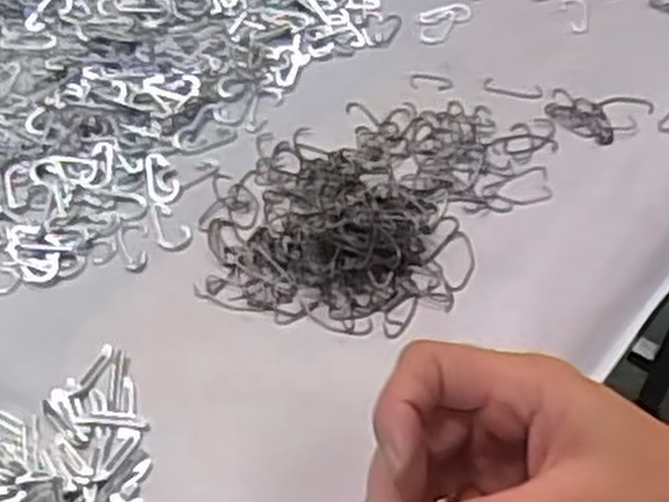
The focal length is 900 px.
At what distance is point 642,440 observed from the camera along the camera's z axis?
0.889 ft

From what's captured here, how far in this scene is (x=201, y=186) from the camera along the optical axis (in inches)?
21.31

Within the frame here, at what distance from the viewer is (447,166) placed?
54.3 centimetres

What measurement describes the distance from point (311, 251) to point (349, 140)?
0.102 m

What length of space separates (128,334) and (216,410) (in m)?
0.066

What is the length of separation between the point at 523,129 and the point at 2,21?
36.7cm

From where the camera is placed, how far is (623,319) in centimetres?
46.7

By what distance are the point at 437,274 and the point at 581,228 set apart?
0.092 metres

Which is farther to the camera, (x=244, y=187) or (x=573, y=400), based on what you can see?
(x=244, y=187)

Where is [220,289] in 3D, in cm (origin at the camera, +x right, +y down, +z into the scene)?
(-6.2, 2.1, 49.4)

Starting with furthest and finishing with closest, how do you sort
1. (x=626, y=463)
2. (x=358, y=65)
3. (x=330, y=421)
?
(x=358, y=65)
(x=330, y=421)
(x=626, y=463)

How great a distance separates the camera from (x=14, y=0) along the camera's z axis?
653mm

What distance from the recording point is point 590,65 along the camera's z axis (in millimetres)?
596

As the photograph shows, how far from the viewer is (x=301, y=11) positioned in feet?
2.093

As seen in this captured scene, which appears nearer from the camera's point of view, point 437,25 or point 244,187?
point 244,187

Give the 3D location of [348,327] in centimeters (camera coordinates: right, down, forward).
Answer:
(0.7, 4.1, 47.5)

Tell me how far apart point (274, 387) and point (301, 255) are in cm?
7.8

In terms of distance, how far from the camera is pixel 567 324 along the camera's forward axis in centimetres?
46.9

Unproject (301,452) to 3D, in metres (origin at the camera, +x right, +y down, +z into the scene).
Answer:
(-0.016, 0.097, 0.432)

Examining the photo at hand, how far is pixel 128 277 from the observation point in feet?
1.653

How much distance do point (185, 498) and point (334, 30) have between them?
1.145 ft

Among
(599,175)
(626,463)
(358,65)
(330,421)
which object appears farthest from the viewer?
(358,65)

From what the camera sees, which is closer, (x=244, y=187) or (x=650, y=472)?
(x=650, y=472)
